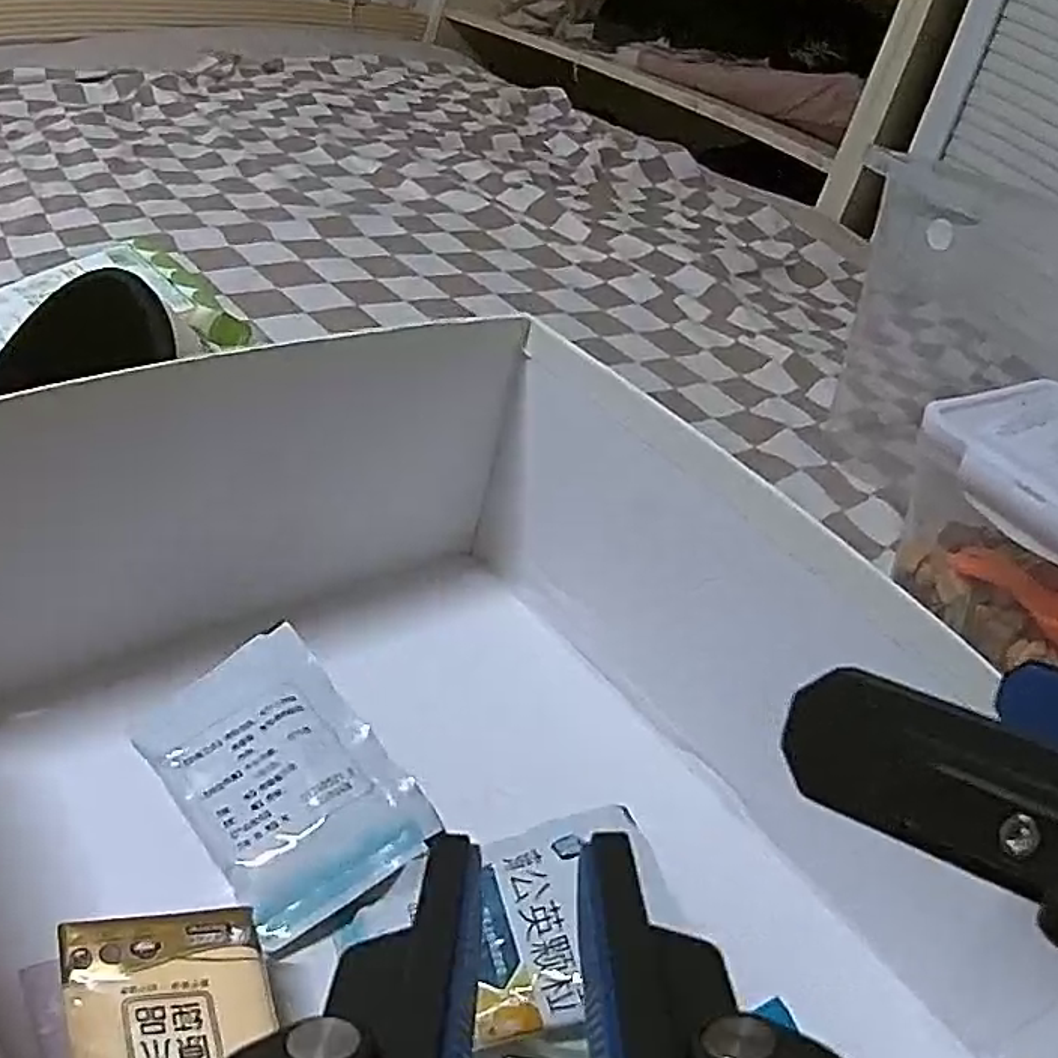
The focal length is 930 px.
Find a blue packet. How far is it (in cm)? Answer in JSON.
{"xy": [277, 776], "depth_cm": 27.4}
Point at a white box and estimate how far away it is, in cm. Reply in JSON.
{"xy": [561, 598], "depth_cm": 37.3}
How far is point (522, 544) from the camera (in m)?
0.382
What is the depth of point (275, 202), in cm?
68.8
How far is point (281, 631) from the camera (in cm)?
30.9
